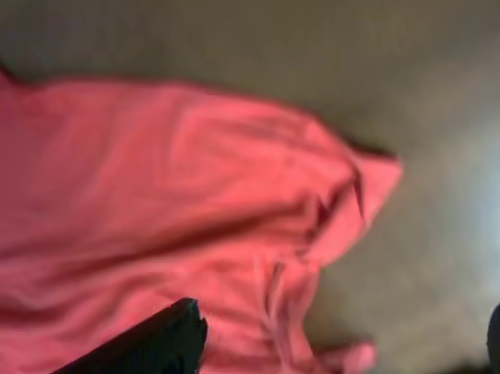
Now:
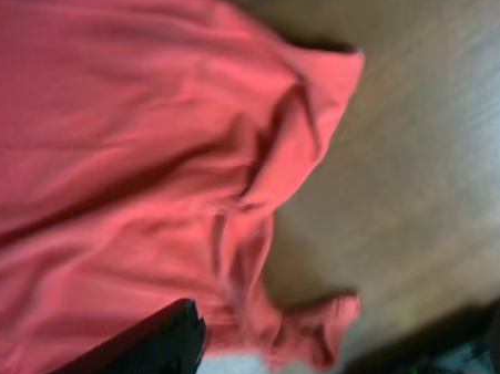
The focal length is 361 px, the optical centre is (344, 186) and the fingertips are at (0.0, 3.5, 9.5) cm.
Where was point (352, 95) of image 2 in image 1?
[391, 190]
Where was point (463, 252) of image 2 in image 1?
[463, 314]
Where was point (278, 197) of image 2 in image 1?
[329, 256]
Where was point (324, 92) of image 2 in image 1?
[372, 184]
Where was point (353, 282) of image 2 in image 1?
[372, 332]
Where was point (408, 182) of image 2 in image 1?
[426, 256]
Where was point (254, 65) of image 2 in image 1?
[326, 161]
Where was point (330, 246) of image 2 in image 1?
[359, 300]
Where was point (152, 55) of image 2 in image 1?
[255, 148]
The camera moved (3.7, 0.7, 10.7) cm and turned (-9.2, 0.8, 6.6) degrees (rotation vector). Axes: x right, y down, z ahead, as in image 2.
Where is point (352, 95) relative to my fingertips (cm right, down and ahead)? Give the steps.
In image 1: (391, 190)
Lens distortion: small
Without the rotation = (391, 190) rotated by (9.2, -0.8, -6.6) degrees = (383, 127)
Parallax in y = 127 - 95 = 32 px
Pixels from centre = 127 - 186 = -59 px
Depth = (focal length · move down - pixels from centre · move ahead) / parallax = (361 · 0.7 - (-59) · 10.7) / 32 = (252.7 - (-631.3)) / 32 = 884 / 32 = 27.6 cm
Right of the camera = (x - centre x) · depth / focal length = (352 - 344) · 27.6 / 361 = 0.6 cm
Down from the camera = (y - centre y) · depth / focal length = (95 - 186) · 27.6 / 361 = -7.0 cm
Offset = (right, down, depth) - fingertips = (0.6, -7.0, 27.6) - (0.0, 3.5, 9.5) = (0.6, -10.5, 18.1) cm
Would closing now pinch that exact spot? no
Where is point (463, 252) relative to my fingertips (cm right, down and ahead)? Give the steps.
In image 1: (463, 314)
Lens distortion: small, but the point shifts too little to triangulate reliably
Estimated depth ≈ 33.3 cm
Right of the camera = (x - centre x) · depth / focal length = (463 - 344) · 33.3 / 361 = 11.0 cm
Down from the camera = (y - centre y) · depth / focal length = (252 - 186) · 33.3 / 361 = 6.1 cm
Offset = (right, down, depth) - fingertips = (11.0, 6.1, 33.3) - (0.0, 3.5, 9.5) = (11.0, 2.6, 23.8) cm
Would closing now pinch that exact spot? no
